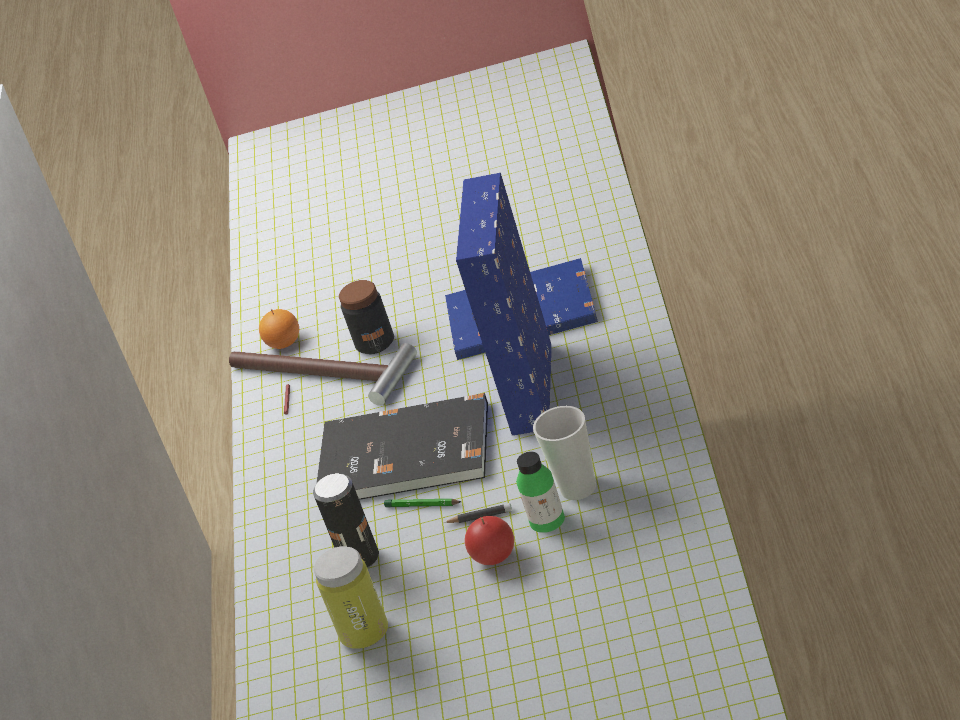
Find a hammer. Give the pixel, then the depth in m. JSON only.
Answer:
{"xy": [334, 368], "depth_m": 3.220}

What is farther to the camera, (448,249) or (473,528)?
(448,249)

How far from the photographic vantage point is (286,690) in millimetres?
2747

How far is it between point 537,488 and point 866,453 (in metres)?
1.54

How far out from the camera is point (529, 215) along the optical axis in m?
3.45

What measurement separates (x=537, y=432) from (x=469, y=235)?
27.5 cm

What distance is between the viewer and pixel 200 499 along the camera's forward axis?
4.61m

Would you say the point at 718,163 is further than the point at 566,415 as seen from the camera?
Yes

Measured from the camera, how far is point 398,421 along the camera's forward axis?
3.09m

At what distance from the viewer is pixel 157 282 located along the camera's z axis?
5.31 meters

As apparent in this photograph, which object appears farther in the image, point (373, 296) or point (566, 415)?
point (373, 296)

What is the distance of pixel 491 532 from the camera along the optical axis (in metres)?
2.80

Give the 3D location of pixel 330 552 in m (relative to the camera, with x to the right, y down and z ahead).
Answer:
(-0.187, 0.241, 2.737)

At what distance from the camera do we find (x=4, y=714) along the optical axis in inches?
115.30

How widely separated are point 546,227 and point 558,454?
0.66 metres

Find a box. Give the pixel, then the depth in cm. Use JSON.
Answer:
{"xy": [504, 301], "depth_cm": 288.5}

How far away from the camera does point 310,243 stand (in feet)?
11.62

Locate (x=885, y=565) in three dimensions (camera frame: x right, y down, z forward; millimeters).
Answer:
(733, 371, 3954)

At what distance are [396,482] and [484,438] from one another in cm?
14.3
